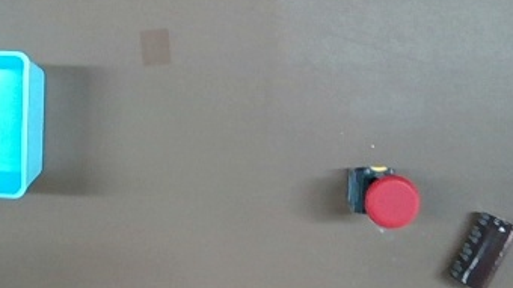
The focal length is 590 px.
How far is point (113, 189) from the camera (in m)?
0.50
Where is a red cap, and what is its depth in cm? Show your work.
Location: (391, 202)
Edge pixels: (365, 202), (418, 202)
Apparent span = 418 - 365 = 53 px
Physical span: about 3.7 cm
Depth = focal length * physical span / apparent span = 590 * 3.7 / 53 = 41.2 cm
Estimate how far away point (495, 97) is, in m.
0.48
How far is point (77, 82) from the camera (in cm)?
49.4
